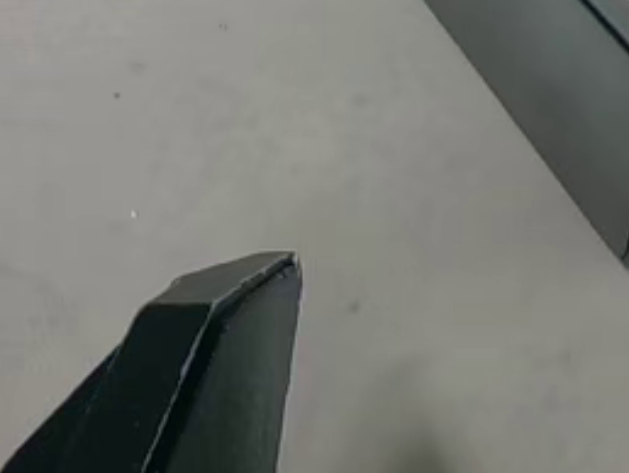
By how much does the camera's distance to pixel <442, 76> exceed its distance to pixel <557, 30> in millimetres? 28 millimetres.
By how much does the camera's distance to pixel <369, 215> exceed its distance to pixel <162, 364> in millimetres? 75 millimetres.
For this image, is pixel <35, 191> less than 110 millimetres away from the camera? Reply YES or NO. NO.
